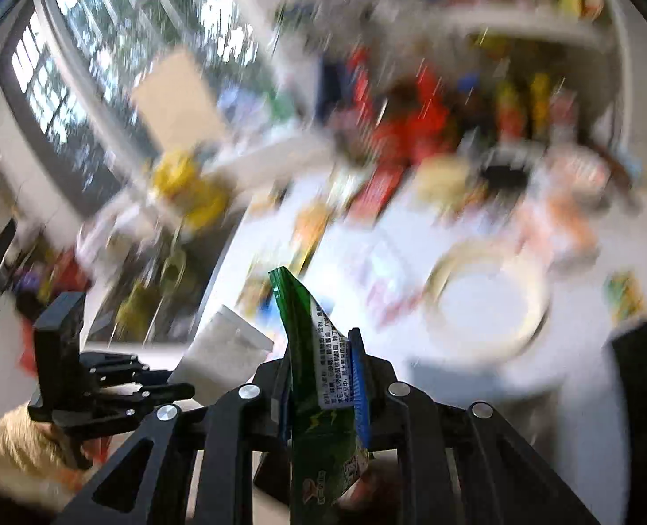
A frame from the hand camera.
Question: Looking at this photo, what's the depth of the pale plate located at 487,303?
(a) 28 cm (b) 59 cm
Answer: a

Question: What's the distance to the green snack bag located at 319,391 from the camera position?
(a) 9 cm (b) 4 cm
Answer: a

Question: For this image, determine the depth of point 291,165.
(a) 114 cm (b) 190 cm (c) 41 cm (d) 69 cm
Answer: d

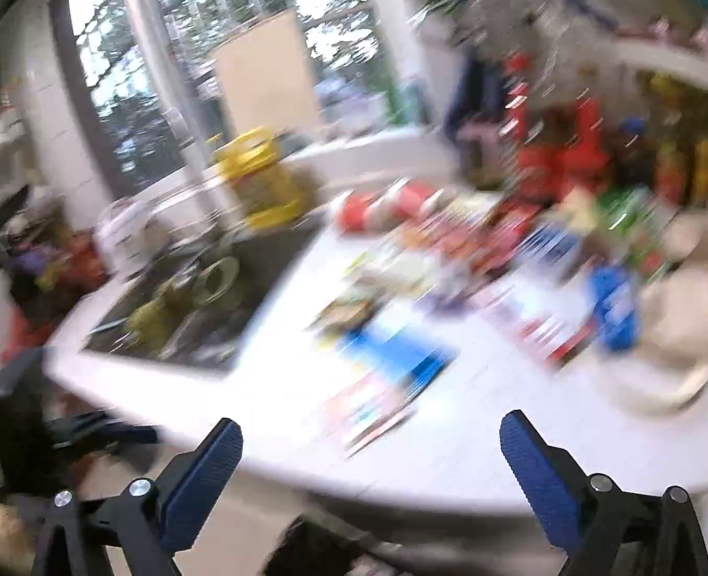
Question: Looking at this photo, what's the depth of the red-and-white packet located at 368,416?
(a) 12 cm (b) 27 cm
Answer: b

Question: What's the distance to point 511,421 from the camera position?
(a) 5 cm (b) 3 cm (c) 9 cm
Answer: c

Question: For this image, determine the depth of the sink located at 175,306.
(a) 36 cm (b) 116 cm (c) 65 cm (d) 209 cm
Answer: c

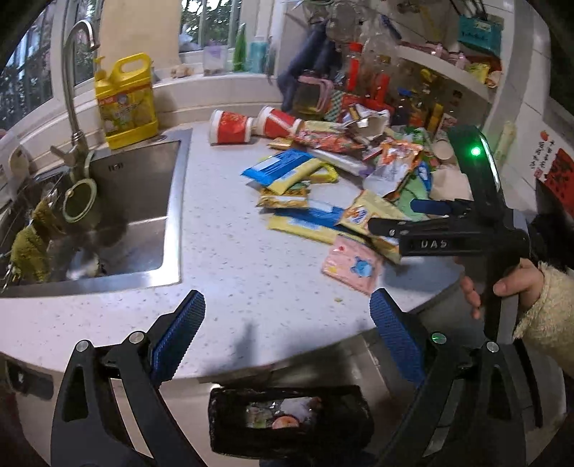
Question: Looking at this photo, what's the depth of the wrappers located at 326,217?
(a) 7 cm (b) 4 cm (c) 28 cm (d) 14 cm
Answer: c

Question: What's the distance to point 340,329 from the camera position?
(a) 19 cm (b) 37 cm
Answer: a

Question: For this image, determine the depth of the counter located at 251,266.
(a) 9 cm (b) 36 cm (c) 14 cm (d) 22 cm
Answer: d

